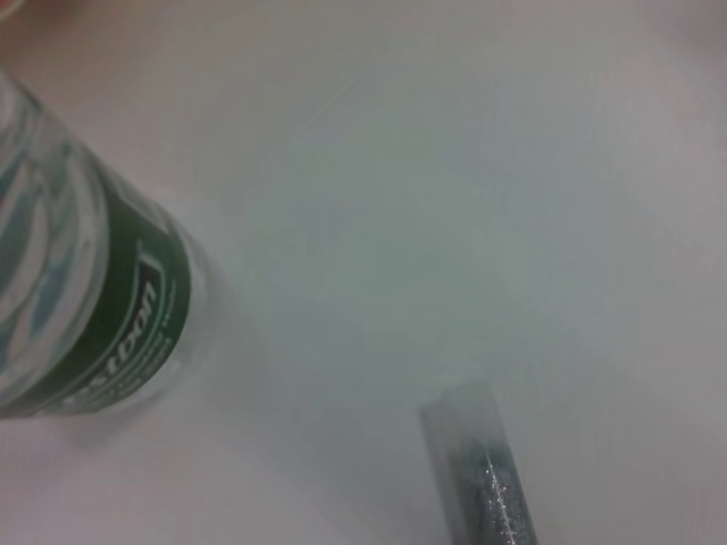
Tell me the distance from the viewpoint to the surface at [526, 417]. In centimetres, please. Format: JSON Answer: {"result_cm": 19.4}
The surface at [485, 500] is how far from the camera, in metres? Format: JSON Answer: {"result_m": 0.188}
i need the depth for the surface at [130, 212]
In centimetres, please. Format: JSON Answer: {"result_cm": 13.7}
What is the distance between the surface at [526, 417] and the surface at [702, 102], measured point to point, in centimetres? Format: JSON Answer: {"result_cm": 10.8}
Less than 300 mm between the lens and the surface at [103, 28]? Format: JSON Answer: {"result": true}
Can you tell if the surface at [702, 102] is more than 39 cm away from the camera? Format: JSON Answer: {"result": false}
